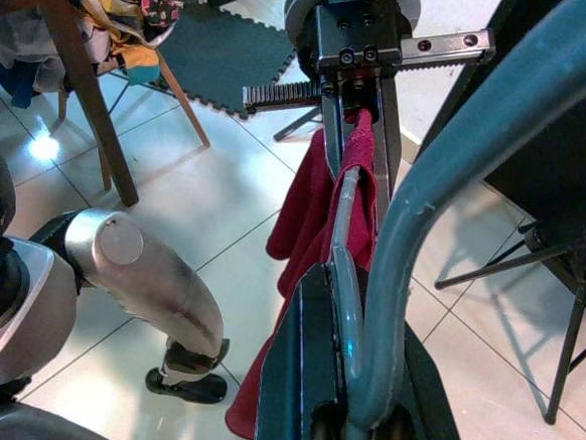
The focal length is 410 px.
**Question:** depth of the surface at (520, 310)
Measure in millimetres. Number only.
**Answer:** 1051

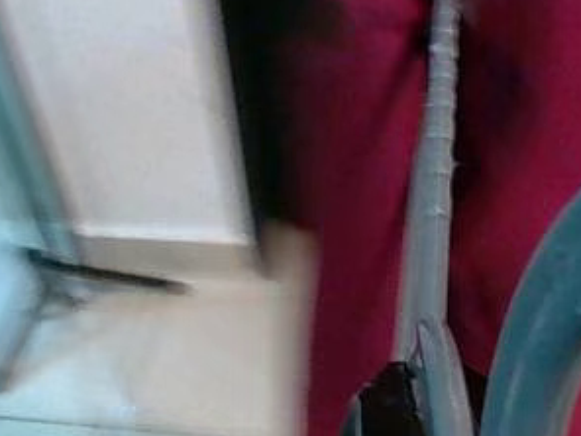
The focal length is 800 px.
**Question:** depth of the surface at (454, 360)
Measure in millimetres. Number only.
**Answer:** 86

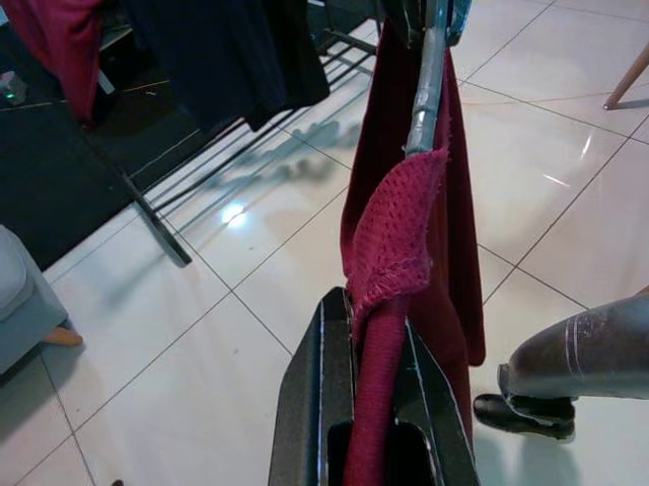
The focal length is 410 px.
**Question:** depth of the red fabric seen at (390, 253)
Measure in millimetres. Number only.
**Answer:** 70

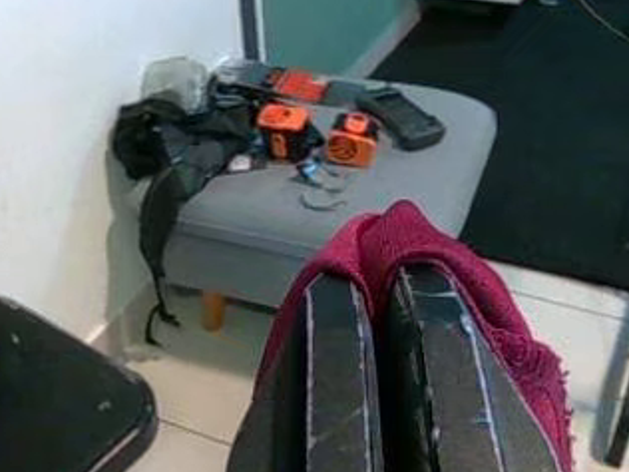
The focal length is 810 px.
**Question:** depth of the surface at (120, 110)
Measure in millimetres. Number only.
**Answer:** 1227

